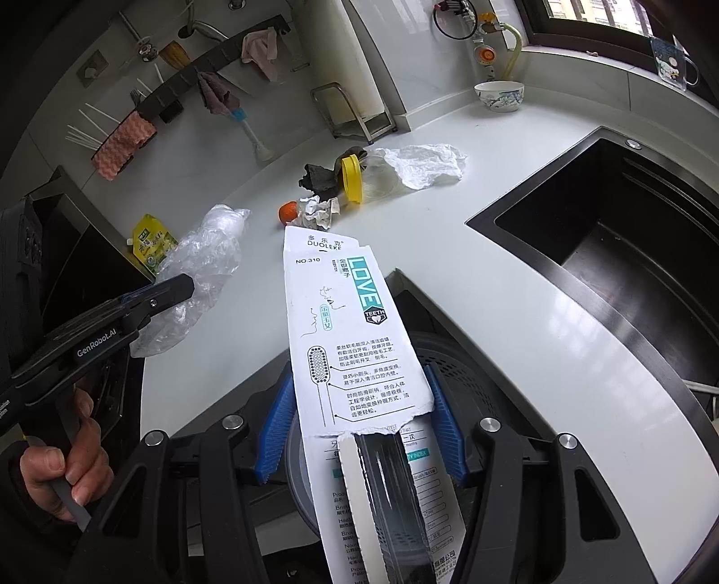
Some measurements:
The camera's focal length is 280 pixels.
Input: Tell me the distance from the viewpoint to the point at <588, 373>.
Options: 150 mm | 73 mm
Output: 150 mm
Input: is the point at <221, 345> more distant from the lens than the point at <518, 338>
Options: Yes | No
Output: Yes
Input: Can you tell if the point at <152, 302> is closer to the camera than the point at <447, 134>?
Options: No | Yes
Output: Yes
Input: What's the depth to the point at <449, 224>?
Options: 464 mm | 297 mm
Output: 297 mm
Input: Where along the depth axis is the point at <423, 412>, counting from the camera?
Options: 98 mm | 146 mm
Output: 98 mm
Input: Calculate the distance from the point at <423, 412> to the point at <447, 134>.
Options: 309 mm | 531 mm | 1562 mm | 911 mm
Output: 531 mm
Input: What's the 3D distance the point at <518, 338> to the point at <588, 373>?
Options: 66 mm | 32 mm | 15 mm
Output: 66 mm
